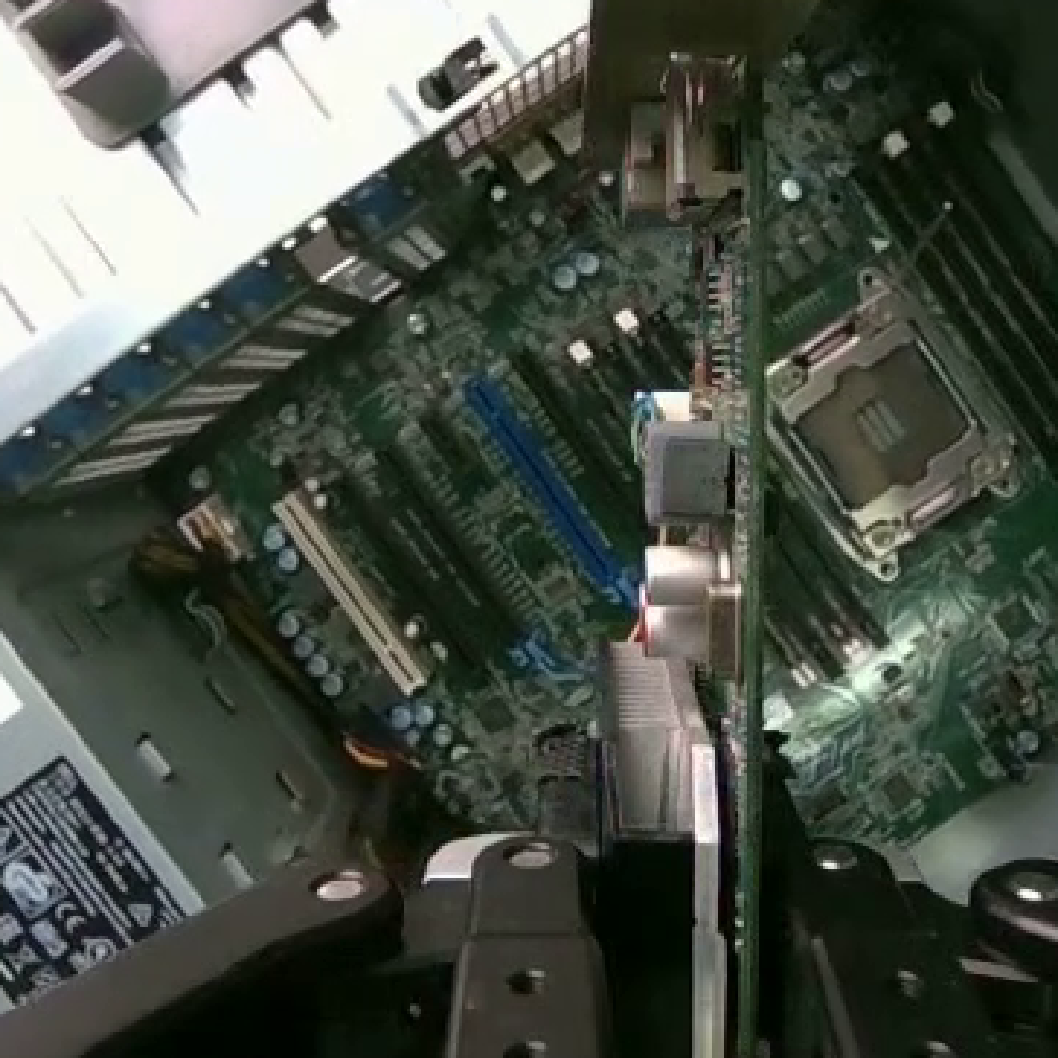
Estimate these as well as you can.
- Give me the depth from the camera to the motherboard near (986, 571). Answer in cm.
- 43.6 centimetres, roughly.
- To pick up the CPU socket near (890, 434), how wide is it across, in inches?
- I'd say 3.0 inches.
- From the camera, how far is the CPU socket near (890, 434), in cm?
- Close to 43.0 centimetres.
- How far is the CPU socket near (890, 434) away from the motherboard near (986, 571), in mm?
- Close to 65 millimetres.
